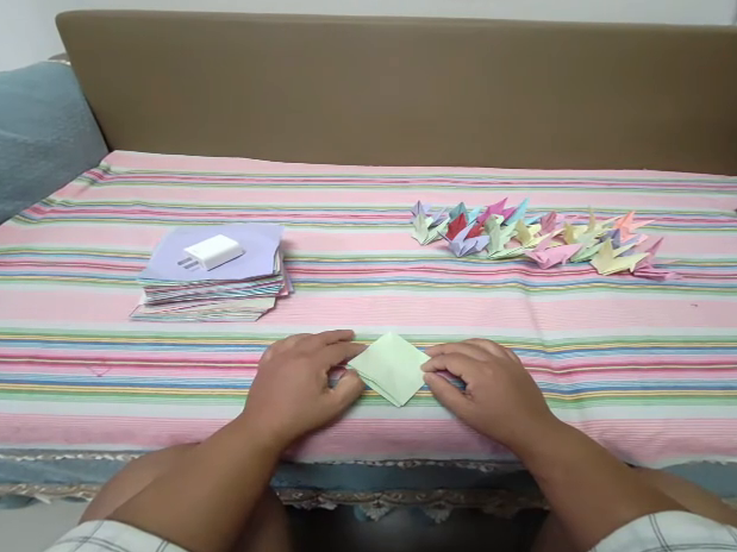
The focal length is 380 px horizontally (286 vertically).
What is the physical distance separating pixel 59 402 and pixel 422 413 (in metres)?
0.331

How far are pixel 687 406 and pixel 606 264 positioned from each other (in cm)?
22.4

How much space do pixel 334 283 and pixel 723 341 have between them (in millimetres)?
449

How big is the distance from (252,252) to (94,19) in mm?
695

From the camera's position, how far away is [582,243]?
51.9 cm

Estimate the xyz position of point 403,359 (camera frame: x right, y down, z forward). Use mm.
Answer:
(36, 107, 394)

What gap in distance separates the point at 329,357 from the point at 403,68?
26.80 inches

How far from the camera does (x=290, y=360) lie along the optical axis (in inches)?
13.25

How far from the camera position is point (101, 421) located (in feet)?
1.259

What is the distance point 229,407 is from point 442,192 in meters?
0.571

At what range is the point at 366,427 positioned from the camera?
14.46 inches

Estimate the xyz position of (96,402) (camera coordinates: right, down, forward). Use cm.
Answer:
(-24.7, 14.9, 38.1)

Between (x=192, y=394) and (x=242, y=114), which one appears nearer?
(x=192, y=394)

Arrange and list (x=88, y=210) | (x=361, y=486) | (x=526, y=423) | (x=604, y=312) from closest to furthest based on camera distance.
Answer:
(x=526, y=423) < (x=604, y=312) < (x=361, y=486) < (x=88, y=210)

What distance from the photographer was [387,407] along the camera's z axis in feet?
1.205

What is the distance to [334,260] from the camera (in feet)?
1.765

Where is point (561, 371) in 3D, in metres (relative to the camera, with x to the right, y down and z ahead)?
(0.201, 0.129, 0.406)

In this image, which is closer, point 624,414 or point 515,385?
point 515,385

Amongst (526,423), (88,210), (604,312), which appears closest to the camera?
(526,423)

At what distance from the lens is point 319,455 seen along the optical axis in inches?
15.18

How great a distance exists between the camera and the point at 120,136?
804 mm

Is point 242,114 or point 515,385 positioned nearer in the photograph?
point 515,385

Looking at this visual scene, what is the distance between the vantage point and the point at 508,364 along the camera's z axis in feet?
1.151
